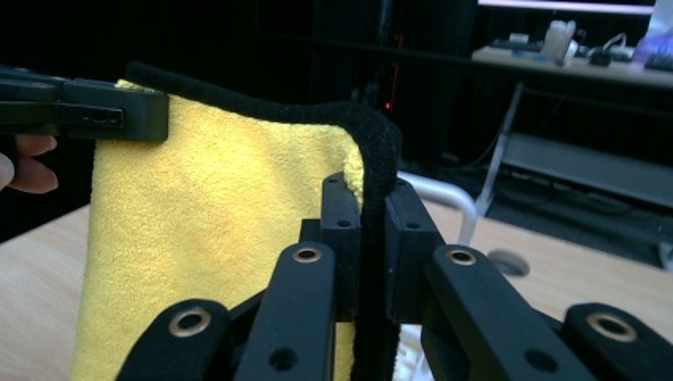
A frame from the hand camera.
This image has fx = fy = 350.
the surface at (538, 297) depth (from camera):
38 centimeters
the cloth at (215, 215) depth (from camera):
15 centimeters
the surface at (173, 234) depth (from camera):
16 centimeters
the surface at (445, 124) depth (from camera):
154 centimeters
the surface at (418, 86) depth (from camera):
179 centimeters
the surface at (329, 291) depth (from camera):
6 centimeters
